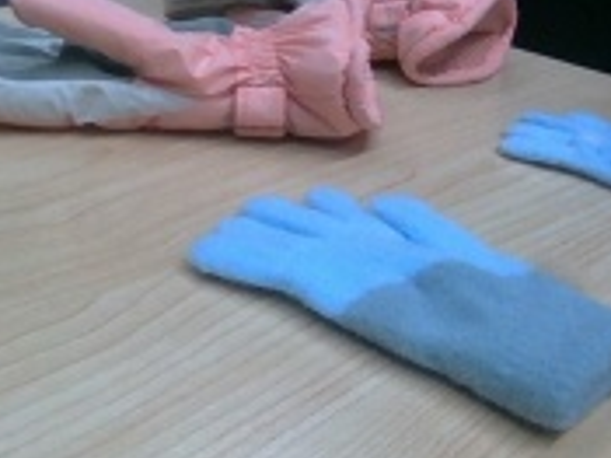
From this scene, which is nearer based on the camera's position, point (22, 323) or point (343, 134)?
point (22, 323)

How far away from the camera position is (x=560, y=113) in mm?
418

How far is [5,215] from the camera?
0.862 ft

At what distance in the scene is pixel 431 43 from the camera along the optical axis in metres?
0.42

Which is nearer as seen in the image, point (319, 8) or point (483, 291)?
point (483, 291)

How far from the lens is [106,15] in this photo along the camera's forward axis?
12.43 inches

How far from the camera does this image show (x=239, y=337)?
21.7 centimetres

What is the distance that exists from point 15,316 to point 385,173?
0.17m

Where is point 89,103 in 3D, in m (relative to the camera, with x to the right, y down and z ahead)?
(-0.094, -0.054, 0.322)

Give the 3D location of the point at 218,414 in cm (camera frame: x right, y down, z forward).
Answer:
(-2.2, 4.6, 18.8)

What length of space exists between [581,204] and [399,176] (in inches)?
2.87

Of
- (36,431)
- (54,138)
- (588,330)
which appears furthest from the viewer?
(54,138)

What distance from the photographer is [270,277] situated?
0.23 m

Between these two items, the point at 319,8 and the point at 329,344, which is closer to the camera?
the point at 329,344

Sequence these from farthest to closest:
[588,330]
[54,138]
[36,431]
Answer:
[54,138] > [588,330] > [36,431]

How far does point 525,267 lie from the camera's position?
0.25 metres

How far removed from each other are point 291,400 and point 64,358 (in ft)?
0.20

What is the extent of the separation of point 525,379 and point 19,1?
9.86 inches

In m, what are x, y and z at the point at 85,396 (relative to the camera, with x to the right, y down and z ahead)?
(-0.056, 0.043, 0.187)

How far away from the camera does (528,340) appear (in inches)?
7.89

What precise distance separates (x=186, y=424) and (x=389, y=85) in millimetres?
289

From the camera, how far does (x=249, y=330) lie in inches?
8.65

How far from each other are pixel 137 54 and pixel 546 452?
8.77 inches
